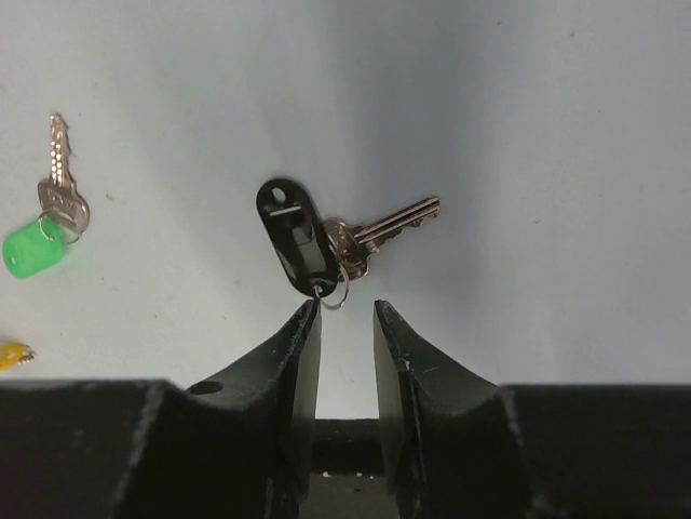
### Order the black-headed key at (x=297, y=244) and pixel (x=507, y=170) by distance to the camera: which is closest?
pixel (x=507, y=170)

### what depth is pixel (x=78, y=193) at
Give it in meters. A rough figure will do.
0.19

### Depth reading at pixel (x=203, y=313)? Give it in meters. A rough figure will do.
0.20

